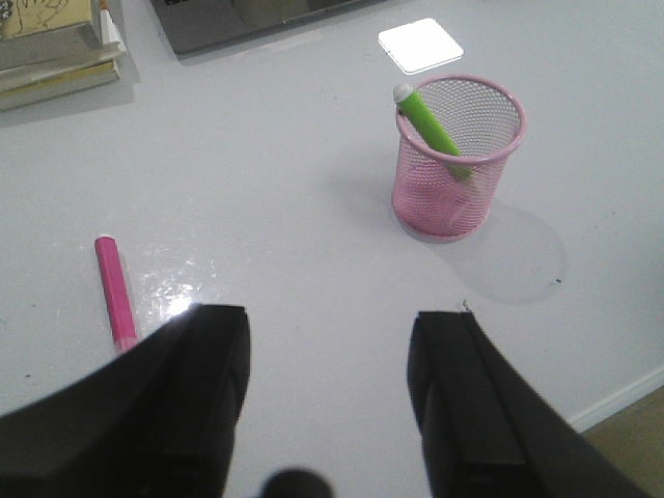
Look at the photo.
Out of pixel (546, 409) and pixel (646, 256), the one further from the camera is pixel (646, 256).
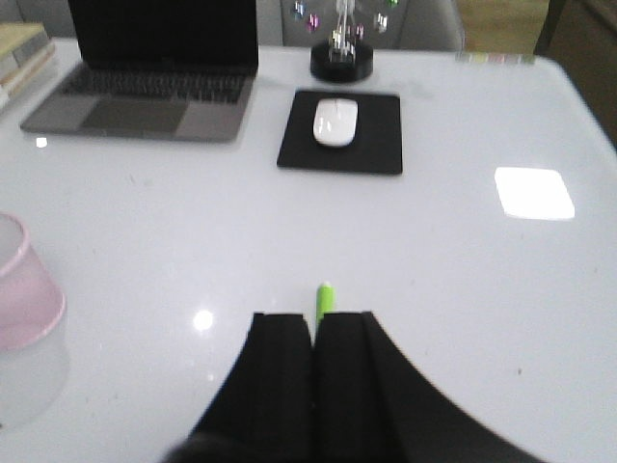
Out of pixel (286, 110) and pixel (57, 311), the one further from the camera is pixel (286, 110).
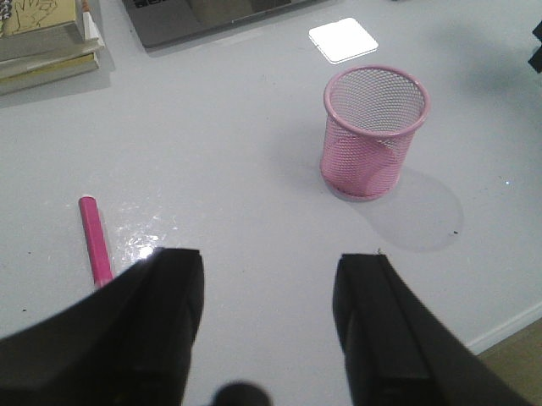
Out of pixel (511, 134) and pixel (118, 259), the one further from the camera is pixel (511, 134).
